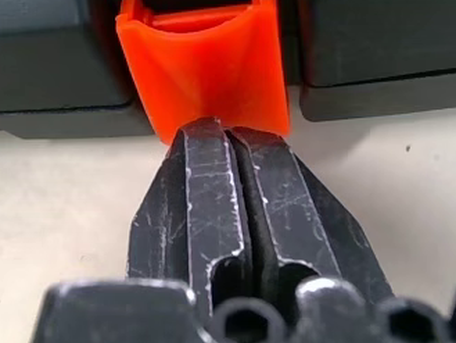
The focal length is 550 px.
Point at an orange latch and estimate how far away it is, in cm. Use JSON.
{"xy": [209, 63], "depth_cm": 8.8}
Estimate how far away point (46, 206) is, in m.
0.134
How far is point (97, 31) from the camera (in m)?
0.092
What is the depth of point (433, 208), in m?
0.112
